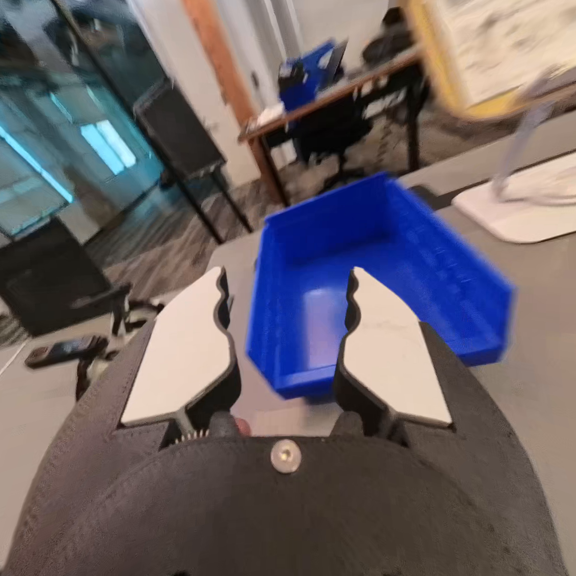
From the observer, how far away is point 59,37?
9.639ft

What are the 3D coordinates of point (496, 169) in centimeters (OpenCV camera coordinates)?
(38.2, -21.7, 44.3)

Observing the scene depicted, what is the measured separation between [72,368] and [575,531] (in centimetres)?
93.2

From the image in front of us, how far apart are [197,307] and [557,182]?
1.701ft

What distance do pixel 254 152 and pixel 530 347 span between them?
8.825ft

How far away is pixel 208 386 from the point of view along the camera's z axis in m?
0.066

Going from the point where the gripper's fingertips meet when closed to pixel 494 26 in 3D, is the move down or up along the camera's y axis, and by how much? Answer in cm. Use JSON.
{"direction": "up", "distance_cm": 25.9}

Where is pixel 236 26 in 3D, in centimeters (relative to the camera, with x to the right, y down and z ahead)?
(-58.7, -300.6, 277.5)

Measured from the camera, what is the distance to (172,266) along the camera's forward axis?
263.3 cm

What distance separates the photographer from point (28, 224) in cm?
417.4

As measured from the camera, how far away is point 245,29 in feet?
9.157

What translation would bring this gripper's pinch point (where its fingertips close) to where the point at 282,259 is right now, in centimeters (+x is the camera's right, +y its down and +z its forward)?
(-0.9, -4.0, 29.5)

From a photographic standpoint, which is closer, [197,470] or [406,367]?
[197,470]

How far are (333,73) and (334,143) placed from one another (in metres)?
0.420

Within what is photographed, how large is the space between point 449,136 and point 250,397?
3109 millimetres

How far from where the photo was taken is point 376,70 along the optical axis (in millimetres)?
1270

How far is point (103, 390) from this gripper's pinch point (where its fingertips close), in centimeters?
10.0

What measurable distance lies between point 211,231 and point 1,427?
1.413 meters

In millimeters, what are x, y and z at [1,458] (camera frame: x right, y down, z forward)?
(-616, 367, 520)

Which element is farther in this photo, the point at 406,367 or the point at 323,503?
the point at 406,367

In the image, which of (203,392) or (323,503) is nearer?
(323,503)

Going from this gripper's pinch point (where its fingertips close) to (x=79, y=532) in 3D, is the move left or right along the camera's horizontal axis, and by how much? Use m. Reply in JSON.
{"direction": "left", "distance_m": 0.034}

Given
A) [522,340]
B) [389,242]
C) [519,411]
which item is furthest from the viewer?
[389,242]

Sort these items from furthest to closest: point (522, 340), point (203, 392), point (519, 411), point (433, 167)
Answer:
point (433, 167) > point (522, 340) > point (519, 411) > point (203, 392)

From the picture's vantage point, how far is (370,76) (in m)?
1.248

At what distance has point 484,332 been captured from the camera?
0.208 metres

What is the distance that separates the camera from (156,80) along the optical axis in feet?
12.965
